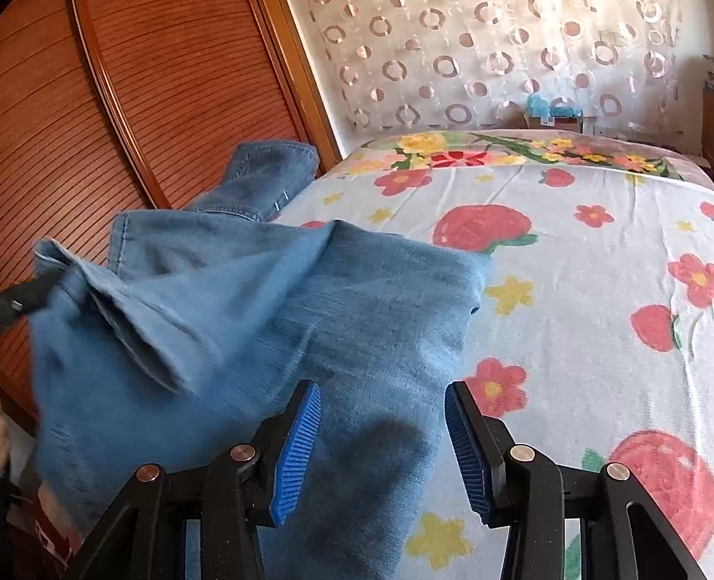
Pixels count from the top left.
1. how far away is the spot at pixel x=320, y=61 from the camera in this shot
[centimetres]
182.5
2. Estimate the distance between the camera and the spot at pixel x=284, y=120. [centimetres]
115.2
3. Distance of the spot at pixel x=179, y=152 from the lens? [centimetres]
81.4
